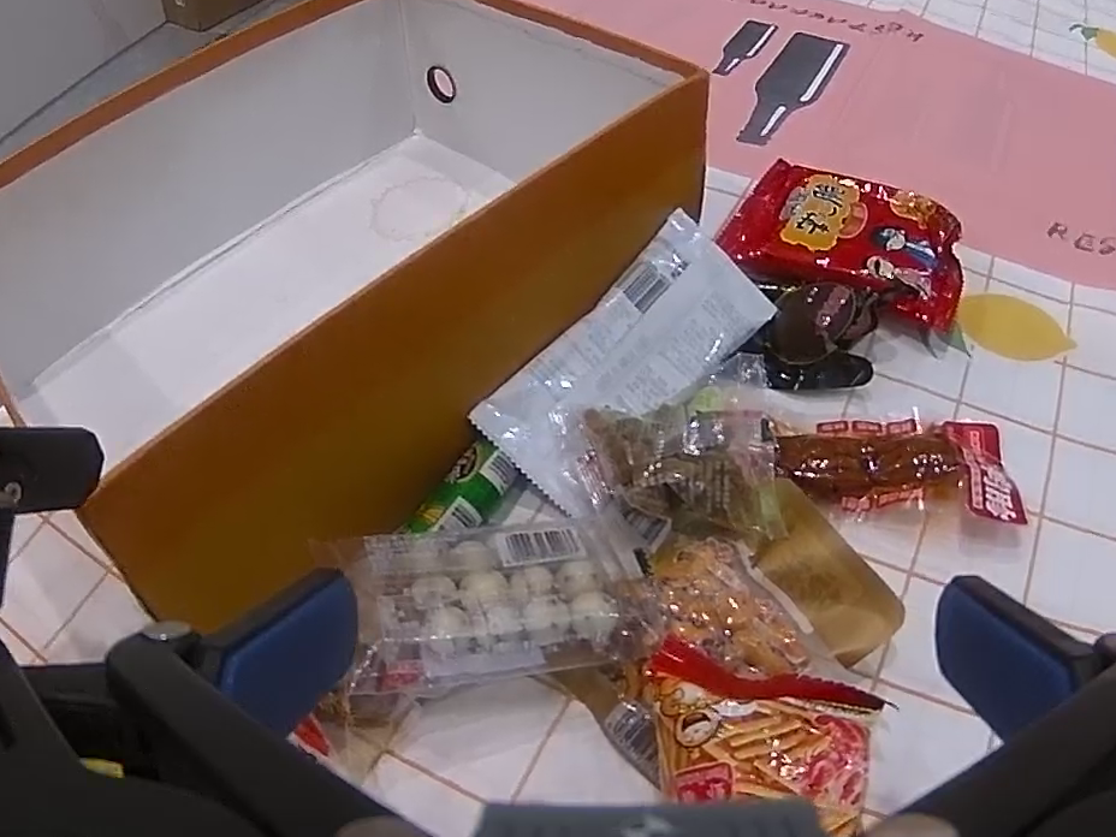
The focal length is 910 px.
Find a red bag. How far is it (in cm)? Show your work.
Pixel: (846, 237)
Endpoints: (737, 205), (962, 276)
Size in pixels = √((962 − 737)² + (276 − 205)²) = 236 px
Real size ≈ 11.9 cm
Distance = focal length × real size / size in pixels = 910 × 11.9 / 236 = 45.9 cm
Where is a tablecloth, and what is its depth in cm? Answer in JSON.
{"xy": [966, 39], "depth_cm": 65.8}
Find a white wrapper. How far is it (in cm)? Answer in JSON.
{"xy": [653, 339], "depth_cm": 36.8}
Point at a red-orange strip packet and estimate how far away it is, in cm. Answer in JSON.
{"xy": [761, 736], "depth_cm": 24.0}
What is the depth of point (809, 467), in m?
0.347
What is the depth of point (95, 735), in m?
0.073
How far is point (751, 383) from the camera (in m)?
0.395
